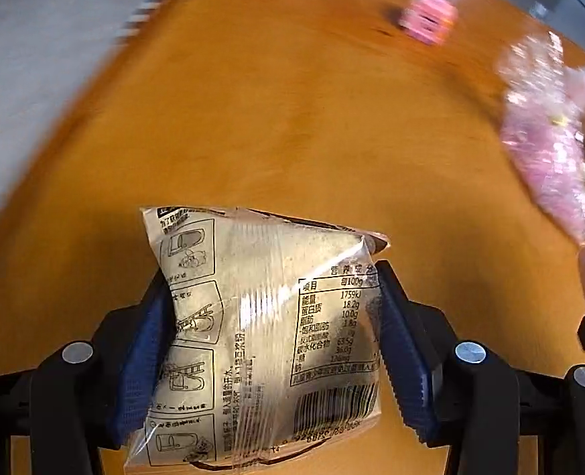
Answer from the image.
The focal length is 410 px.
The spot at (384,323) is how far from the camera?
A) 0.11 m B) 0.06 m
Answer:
A)
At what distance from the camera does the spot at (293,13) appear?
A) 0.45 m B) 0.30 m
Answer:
B)
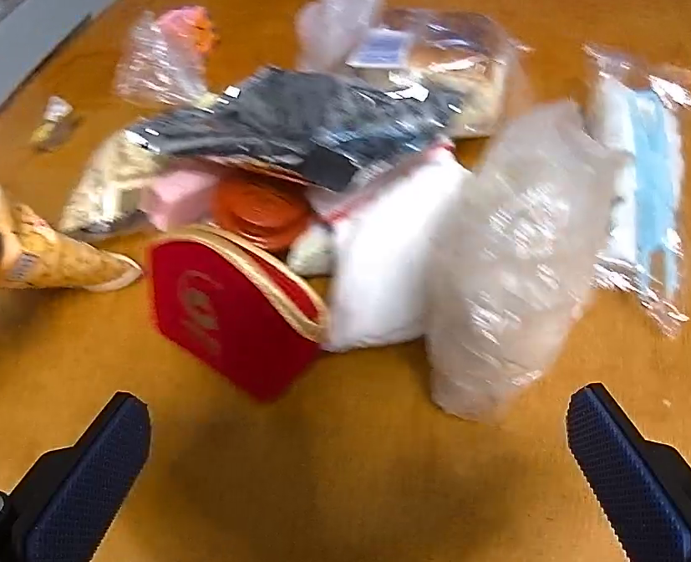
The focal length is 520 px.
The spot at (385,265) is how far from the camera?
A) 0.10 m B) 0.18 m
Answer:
B)
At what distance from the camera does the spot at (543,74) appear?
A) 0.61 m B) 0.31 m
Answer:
B)
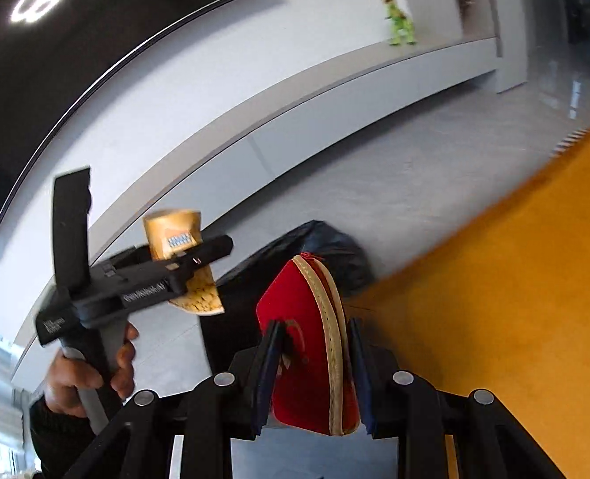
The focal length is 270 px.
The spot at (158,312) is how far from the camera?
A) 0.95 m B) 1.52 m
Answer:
A)
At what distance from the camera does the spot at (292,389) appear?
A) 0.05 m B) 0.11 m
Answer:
B)
